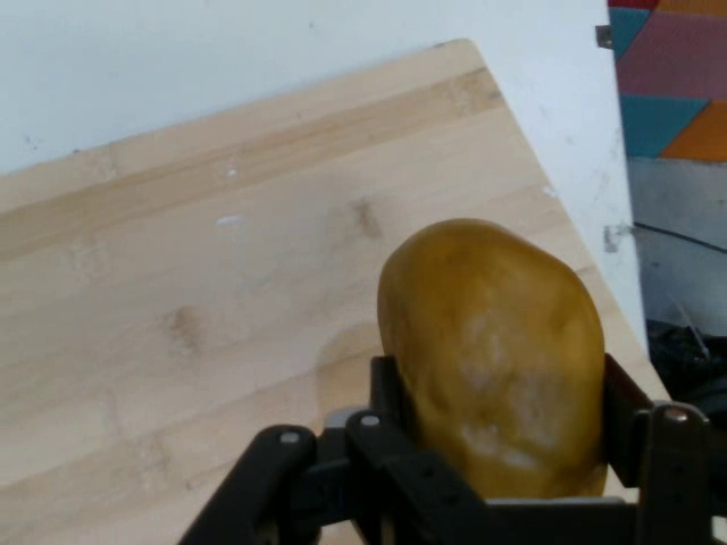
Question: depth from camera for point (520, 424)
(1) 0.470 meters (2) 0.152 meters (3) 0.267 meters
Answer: 2

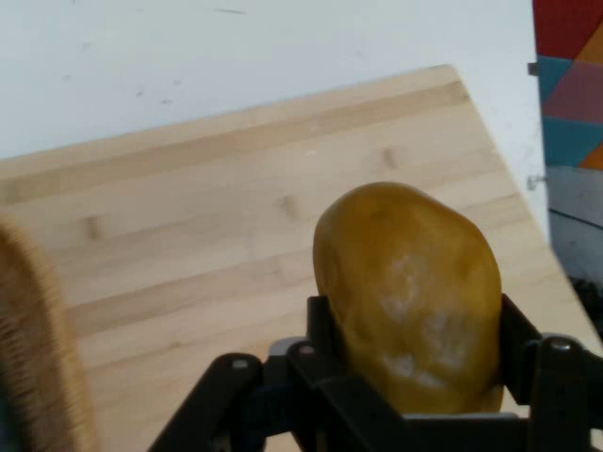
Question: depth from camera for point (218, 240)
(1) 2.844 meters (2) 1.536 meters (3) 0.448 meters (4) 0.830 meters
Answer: 3

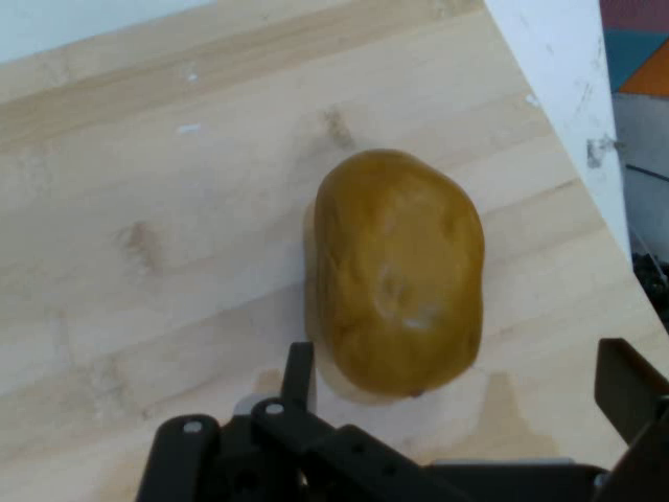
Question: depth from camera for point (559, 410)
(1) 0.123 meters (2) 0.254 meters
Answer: 2

